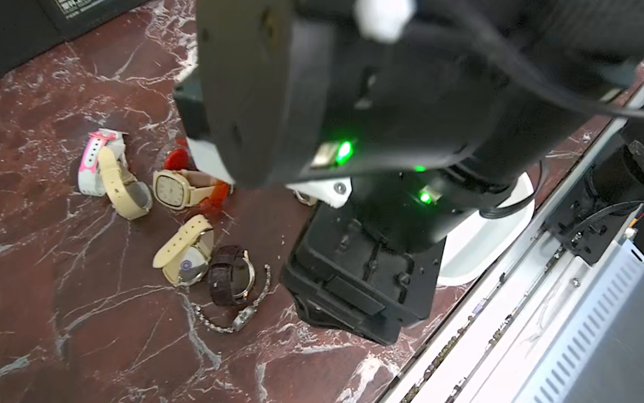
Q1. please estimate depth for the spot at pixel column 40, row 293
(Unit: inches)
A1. That's 14.6 inches.

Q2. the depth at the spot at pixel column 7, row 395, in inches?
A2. Maybe 13.3 inches.

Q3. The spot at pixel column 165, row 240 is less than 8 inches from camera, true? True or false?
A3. false

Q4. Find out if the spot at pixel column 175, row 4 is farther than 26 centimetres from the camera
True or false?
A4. true

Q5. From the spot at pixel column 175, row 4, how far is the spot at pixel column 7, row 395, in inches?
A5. I'd say 17.2 inches.

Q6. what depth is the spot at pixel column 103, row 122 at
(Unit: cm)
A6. Its depth is about 44.7 centimetres.

